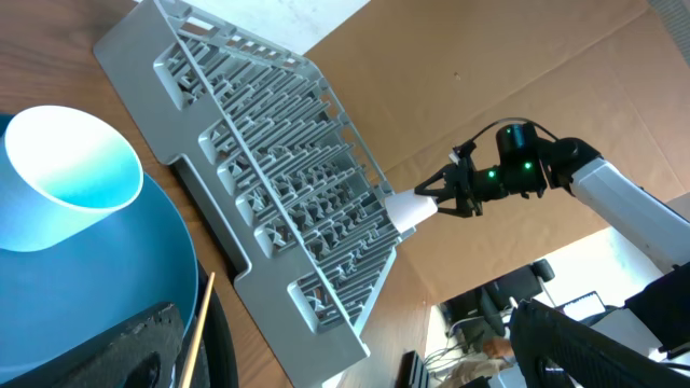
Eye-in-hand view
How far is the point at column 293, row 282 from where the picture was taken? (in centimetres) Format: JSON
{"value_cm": 37.8}
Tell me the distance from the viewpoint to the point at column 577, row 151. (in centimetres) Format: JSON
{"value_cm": 53.2}
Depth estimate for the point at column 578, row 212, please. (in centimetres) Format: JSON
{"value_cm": 87.6}
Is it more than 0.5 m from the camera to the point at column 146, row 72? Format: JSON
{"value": false}
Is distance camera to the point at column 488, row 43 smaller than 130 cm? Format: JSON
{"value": true}
